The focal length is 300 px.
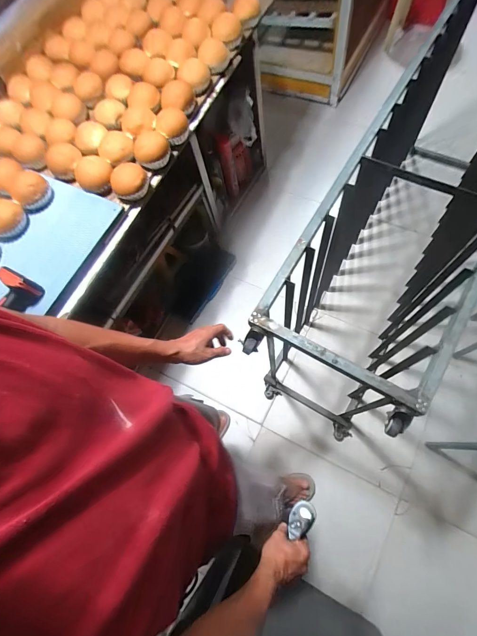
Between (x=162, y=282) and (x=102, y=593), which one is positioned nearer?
(x=102, y=593)

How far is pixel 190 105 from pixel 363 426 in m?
1.270

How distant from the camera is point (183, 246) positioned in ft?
4.934

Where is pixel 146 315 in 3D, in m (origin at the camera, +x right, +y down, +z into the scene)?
(-0.401, 0.002, 1.346)

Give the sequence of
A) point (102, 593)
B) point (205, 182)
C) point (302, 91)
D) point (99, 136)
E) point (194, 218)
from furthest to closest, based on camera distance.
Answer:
point (302, 91), point (194, 218), point (205, 182), point (99, 136), point (102, 593)

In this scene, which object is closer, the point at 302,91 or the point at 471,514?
the point at 471,514

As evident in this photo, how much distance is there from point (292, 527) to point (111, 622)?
1.575ft

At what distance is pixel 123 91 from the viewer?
1.046 meters

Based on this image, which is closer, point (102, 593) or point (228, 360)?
point (102, 593)

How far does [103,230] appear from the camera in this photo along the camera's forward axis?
861mm

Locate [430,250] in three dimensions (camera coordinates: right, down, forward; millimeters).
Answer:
(911, -309, 1414)

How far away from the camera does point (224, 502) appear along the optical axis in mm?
477

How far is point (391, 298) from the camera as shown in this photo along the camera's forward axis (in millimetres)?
1380

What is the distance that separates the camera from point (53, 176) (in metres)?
0.921

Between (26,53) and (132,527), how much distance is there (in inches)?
60.81

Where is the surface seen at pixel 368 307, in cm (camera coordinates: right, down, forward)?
(61.3, -3.7, 138.8)

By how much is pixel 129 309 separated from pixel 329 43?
5.952ft

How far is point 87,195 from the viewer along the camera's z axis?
885 mm

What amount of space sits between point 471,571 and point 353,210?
4.817ft

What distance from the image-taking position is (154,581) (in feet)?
0.628

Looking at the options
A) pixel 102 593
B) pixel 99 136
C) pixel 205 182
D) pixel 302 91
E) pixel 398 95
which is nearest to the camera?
pixel 102 593

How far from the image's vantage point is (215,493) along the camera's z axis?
0.464 metres

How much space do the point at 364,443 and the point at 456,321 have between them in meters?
0.762
